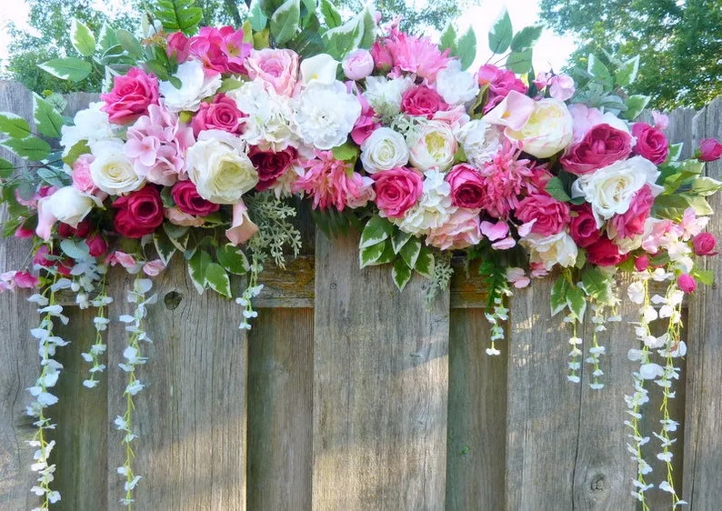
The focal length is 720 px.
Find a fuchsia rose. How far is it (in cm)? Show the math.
Pixel: (597, 150)
Endpoints: (562, 165), (629, 135)
Span in pixels = sqrt((629 - 562)**2 + (165 - 135)**2) = 73 px
Real span ~ 8.1 cm
Distance = focal length * real span / span in pixels = 720 * 8.1 / 73 = 79.9 cm
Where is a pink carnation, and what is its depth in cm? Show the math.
Pixel: (334, 183)
Endpoints: (305, 173), (373, 197)
Span in pixels = sqrt((373 - 305)**2 + (197 - 173)**2) = 72 px
Real span ~ 7.8 cm
Distance = focal length * real span / span in pixels = 720 * 7.8 / 72 = 78.0 cm
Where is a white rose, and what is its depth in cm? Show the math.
Pixel: (616, 186)
Endpoints: (573, 196), (656, 167)
Span in pixels = sqrt((656 - 573)**2 + (196 - 167)**2) = 88 px
Real span ~ 9.5 cm
Distance = focal length * real span / span in pixels = 720 * 9.5 / 88 = 77.7 cm
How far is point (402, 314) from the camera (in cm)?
84.3
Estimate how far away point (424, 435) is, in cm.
84.4
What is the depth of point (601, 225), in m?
0.78
